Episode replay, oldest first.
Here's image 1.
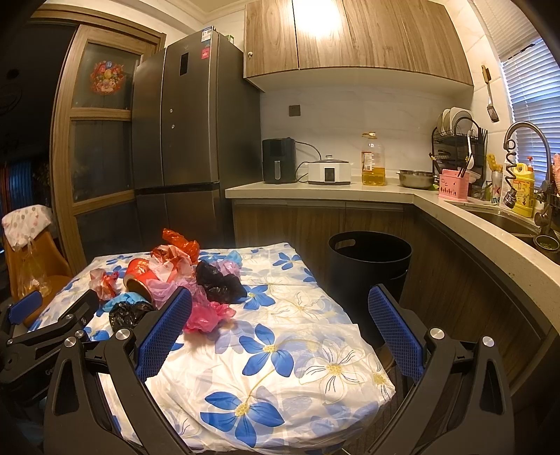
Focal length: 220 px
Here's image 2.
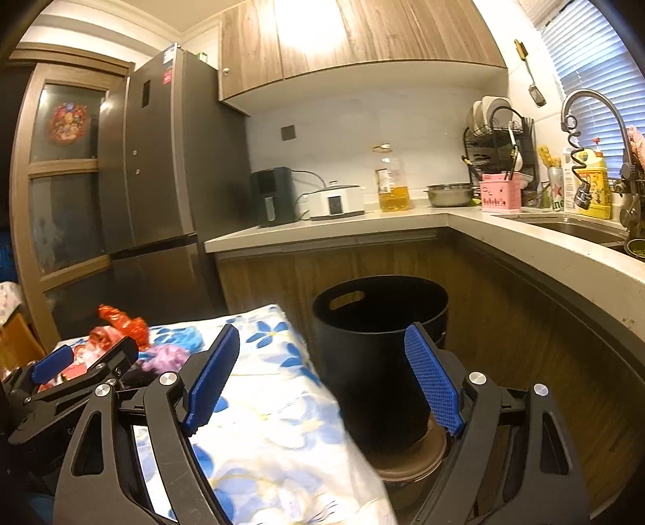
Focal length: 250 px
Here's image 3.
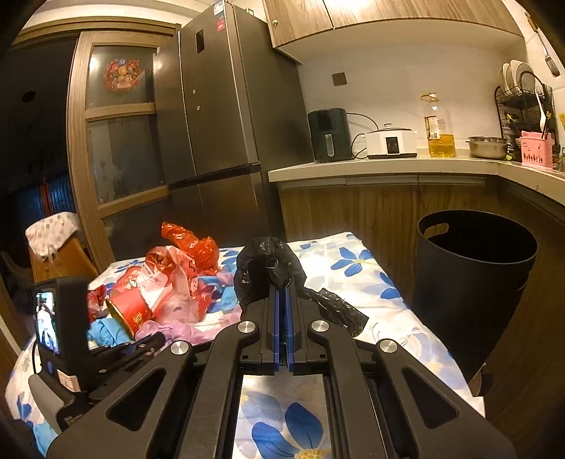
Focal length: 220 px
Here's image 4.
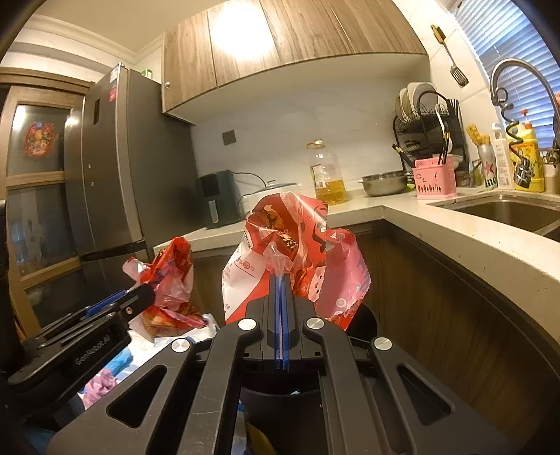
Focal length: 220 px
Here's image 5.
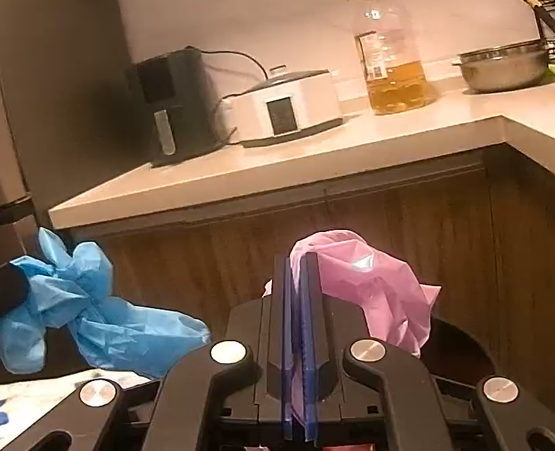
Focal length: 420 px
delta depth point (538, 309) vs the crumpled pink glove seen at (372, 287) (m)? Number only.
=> 0.534
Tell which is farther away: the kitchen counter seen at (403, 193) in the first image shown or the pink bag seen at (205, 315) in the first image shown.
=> kitchen counter
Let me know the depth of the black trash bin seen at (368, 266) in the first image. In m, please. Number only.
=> 0.419
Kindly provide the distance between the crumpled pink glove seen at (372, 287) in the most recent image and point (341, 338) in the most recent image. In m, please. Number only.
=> 0.046
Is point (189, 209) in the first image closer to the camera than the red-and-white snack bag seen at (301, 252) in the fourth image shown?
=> no
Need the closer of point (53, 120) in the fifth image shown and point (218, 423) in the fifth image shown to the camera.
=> point (218, 423) in the fifth image shown
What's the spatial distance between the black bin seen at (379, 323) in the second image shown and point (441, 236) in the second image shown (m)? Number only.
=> 0.502
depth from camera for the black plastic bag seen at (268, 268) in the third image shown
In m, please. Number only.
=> 0.120
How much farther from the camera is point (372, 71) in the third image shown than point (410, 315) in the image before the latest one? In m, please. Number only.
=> 0.455
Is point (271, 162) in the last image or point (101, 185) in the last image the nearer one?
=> point (271, 162) in the last image
